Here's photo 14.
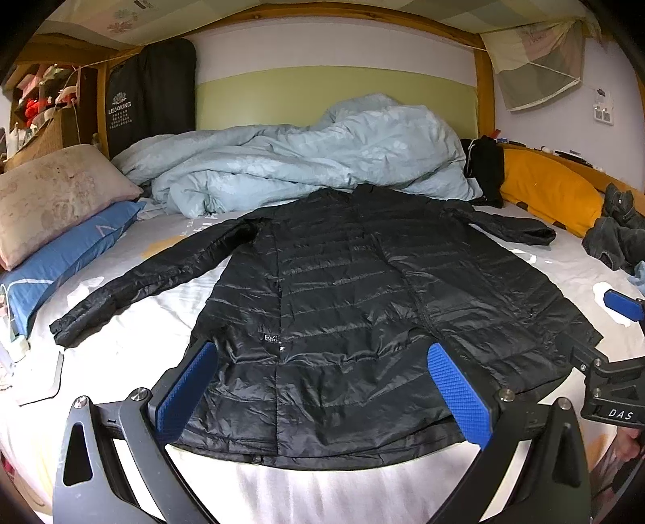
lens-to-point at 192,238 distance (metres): 0.496
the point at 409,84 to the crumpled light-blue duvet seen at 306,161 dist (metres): 0.730
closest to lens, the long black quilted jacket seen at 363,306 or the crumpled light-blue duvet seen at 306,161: long black quilted jacket
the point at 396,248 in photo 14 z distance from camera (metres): 0.409
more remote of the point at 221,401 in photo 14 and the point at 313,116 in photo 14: point at 313,116 in photo 14
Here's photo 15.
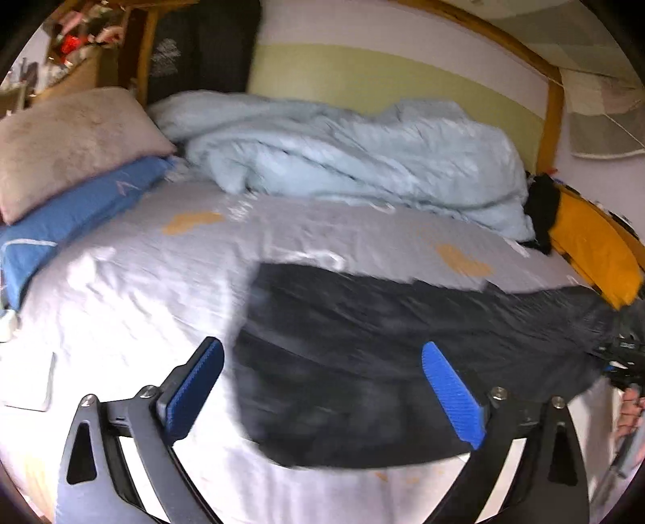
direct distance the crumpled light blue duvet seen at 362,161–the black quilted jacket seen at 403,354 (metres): 0.496
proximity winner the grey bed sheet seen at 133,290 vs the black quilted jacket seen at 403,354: black quilted jacket
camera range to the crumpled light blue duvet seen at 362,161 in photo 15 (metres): 0.581
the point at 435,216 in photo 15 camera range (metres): 0.646
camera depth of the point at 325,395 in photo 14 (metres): 0.196
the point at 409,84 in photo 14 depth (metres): 0.879
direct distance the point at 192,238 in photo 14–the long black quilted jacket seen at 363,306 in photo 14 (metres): 0.408
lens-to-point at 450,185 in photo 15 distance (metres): 0.578
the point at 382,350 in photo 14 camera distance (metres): 0.234
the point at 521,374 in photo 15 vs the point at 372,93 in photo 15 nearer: point at 521,374 in photo 15
